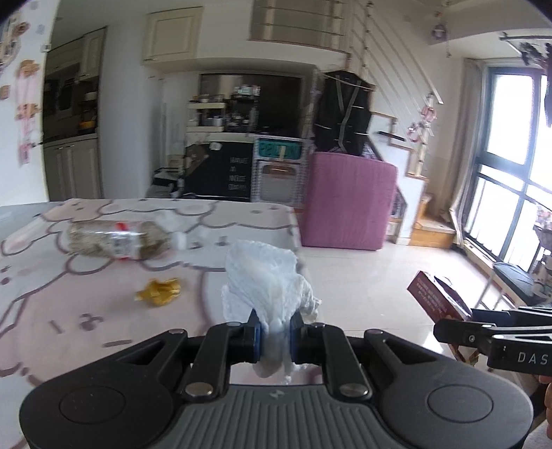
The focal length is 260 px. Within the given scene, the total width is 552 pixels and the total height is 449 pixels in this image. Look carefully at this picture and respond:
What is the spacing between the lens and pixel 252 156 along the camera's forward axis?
2.11 meters

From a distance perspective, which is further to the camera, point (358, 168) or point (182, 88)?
point (182, 88)

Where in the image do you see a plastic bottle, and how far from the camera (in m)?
(119,238), 0.371 m

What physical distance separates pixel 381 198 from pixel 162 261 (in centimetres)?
193.1

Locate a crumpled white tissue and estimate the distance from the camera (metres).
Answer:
(268, 280), 0.125 metres

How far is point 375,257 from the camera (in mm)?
2092

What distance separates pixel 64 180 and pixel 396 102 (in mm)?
3210

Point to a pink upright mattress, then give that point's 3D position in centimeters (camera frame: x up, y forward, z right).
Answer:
[347,200], at (19.6, 199.1, 55.5)

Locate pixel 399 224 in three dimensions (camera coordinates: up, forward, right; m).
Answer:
(0.022, 2.322, 1.179)

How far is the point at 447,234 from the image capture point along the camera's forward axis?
2.35m

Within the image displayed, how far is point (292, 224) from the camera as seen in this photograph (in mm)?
583

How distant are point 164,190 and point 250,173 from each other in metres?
0.86

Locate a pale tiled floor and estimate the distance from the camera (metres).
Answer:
(365, 273), 1.845 metres

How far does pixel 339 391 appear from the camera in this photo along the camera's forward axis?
57mm

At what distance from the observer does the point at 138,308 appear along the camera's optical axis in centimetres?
29.4

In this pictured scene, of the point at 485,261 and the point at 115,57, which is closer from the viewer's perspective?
the point at 115,57

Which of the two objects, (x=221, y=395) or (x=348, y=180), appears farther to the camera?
(x=348, y=180)

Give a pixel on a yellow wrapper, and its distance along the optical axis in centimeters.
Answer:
[161,293], 31.4 centimeters

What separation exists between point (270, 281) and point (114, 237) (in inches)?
14.10

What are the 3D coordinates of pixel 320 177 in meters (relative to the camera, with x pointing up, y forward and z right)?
(0.356, 1.931, 0.331)

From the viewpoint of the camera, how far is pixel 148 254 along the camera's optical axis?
1.335 feet

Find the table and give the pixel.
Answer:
[49, 312]

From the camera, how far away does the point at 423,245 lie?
7.828 feet
